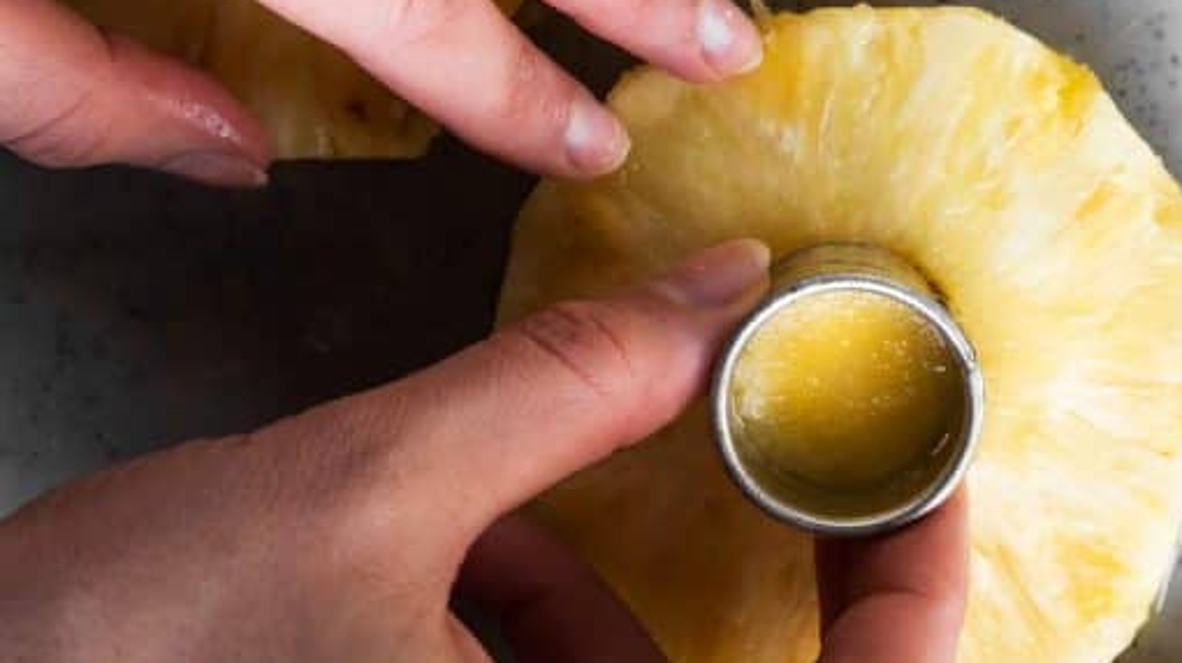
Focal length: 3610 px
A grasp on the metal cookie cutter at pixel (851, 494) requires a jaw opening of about 35 mm.
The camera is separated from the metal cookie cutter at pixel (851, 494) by 474 mm.
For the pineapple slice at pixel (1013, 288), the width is 97 mm.
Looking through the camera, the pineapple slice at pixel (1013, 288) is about 482 mm away.
